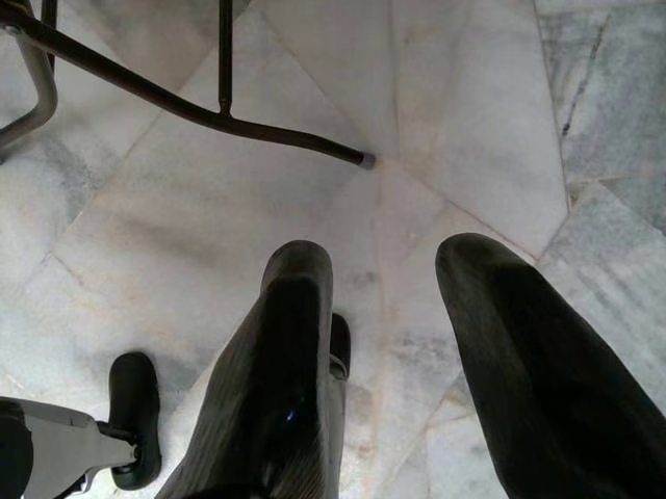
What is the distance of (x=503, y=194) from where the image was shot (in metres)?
0.67

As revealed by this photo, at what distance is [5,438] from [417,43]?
74.0 centimetres

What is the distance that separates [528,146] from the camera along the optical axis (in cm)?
68.1

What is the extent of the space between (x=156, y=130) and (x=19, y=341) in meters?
0.40

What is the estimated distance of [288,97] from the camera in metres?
0.70

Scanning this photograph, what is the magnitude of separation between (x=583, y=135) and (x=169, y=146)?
0.68 m

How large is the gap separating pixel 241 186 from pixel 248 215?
0.05 metres

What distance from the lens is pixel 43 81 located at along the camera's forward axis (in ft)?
1.68

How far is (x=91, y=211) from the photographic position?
0.68m

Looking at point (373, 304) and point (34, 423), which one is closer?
point (34, 423)

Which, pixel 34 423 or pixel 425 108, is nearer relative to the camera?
pixel 34 423

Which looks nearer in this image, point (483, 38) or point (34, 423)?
point (34, 423)

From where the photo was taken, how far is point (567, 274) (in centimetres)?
65.4

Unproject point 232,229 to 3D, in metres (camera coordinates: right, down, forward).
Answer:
(-0.162, -0.028, 0.669)

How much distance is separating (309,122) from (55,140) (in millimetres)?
431

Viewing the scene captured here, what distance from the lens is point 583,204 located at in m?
0.67

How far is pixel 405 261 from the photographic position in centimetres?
65.6

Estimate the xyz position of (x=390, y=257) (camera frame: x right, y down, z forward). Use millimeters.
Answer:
(89, 17, 657)

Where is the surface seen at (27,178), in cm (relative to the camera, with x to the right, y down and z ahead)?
(-51.3, -11.5, 69.7)

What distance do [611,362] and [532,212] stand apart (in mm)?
667

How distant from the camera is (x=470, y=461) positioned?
62.0 centimetres
